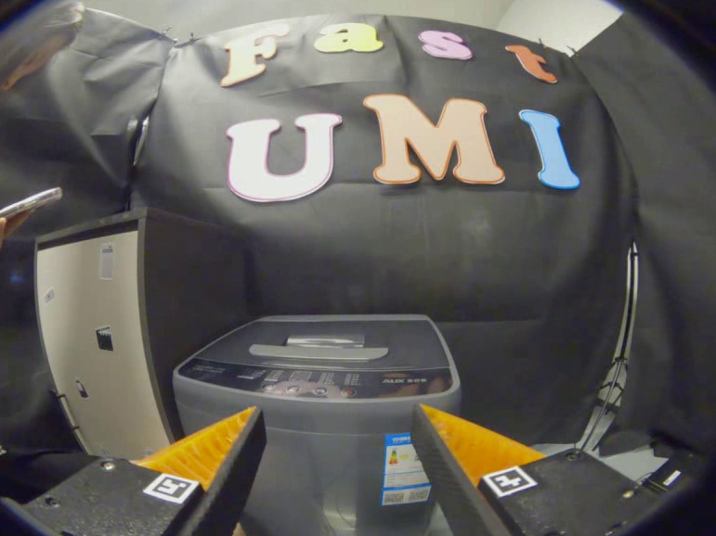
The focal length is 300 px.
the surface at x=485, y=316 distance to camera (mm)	409
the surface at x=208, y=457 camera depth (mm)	77
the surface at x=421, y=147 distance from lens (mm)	420
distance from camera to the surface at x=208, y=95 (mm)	427
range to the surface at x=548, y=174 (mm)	408
